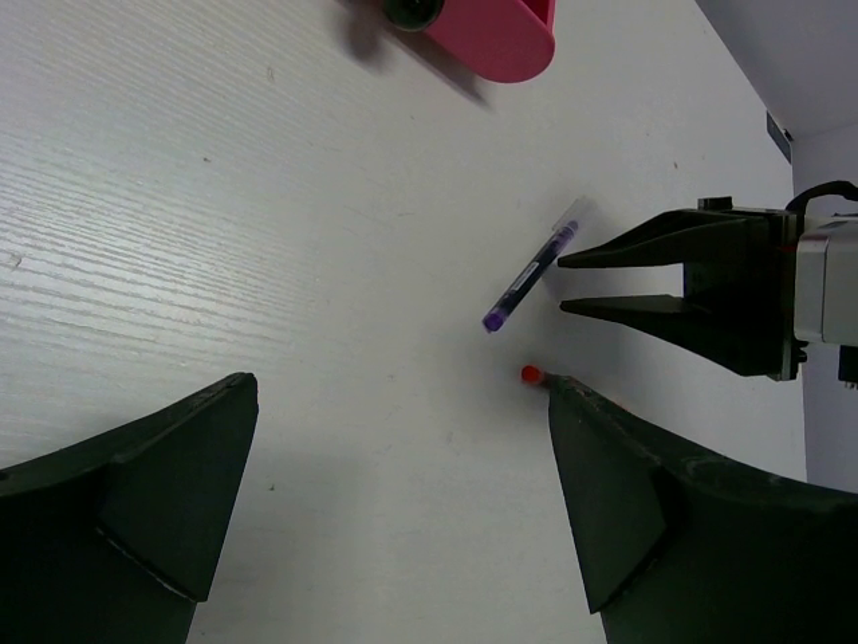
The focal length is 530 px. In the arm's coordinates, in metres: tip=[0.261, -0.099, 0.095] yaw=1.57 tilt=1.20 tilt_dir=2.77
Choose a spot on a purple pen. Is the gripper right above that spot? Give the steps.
Purple pen: pixel (567, 227)
Going straight down, the gripper lands at: (262, 394)
Error right in the picture: about 0.214 m
Error up in the picture: about 0.120 m
Picture right, in the arm's axes = (cos(yaw), sin(yaw)) = (cos(1.57), sin(1.57)) = (0.001, 1.000)
Picture up, in the arm's axes = (-sin(yaw), cos(yaw)) = (-1.000, 0.001)
Move = error right * picture right + error up * picture up = 0.214 * (0.001, 1.000) + 0.120 * (-1.000, 0.001) = (-0.120, 0.214) m
New position = tip + move = (0.261, -0.099) + (-0.120, 0.214) = (0.141, 0.115) m
Distance to move = sqrt((-0.120)^2 + 0.214^2) = 0.245 m
Lined up (within 0.02 m)? 0.245 >= 0.02, so no
